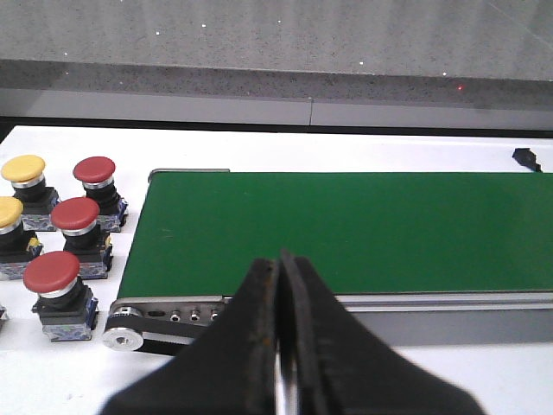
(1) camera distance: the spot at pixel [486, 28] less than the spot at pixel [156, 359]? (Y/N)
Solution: N
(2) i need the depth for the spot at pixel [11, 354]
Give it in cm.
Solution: 34 centimeters
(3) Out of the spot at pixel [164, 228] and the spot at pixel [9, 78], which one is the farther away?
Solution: the spot at pixel [9, 78]
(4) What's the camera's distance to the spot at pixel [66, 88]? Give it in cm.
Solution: 57 centimeters
